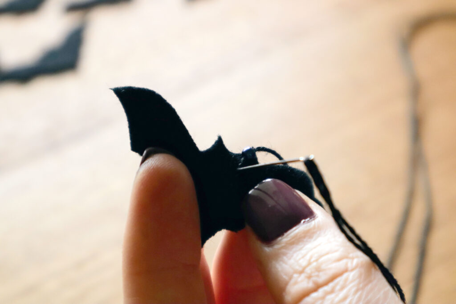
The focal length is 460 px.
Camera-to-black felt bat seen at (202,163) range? ~9.5cm
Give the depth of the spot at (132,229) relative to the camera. ~9.4cm
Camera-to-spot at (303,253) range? ~9.3cm
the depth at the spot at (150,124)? ~8.9cm
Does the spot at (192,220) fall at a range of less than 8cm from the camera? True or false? False
